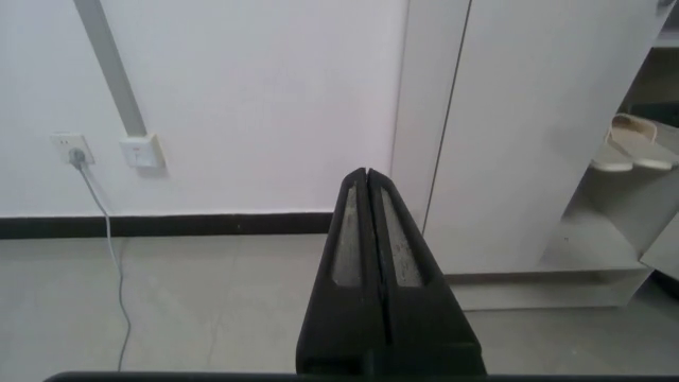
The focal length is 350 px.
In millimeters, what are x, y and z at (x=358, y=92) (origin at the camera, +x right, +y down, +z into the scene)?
(36, -179, 608)

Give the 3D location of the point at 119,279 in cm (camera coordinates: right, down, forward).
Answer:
(-43.5, 16.9, 68.6)

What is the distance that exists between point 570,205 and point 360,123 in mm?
457

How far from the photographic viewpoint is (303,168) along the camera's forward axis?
68.9 cm

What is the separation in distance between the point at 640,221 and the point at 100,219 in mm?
1030

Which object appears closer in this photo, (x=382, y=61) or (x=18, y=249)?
(x=382, y=61)

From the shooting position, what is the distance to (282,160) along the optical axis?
678 mm

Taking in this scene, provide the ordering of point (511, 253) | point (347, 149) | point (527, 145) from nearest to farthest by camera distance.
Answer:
point (527, 145), point (511, 253), point (347, 149)

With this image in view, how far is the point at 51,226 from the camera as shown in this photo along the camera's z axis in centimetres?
73.3

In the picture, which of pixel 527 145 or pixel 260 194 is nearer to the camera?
pixel 527 145

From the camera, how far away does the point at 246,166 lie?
680 mm

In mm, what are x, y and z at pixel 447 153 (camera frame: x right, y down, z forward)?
(135, -51, 427)

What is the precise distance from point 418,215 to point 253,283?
14.51 inches

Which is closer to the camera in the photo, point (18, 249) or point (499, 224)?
point (499, 224)

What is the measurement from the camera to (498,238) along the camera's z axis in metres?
0.529

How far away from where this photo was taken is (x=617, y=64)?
0.373 m

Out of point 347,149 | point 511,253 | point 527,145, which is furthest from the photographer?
point 347,149

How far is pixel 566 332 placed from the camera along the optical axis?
0.627m

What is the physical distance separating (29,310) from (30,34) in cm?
48.4

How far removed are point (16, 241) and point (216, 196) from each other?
46.3 cm

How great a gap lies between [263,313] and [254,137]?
0.327 metres

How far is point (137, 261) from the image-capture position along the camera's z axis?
71.7 centimetres

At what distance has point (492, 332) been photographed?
62.4cm
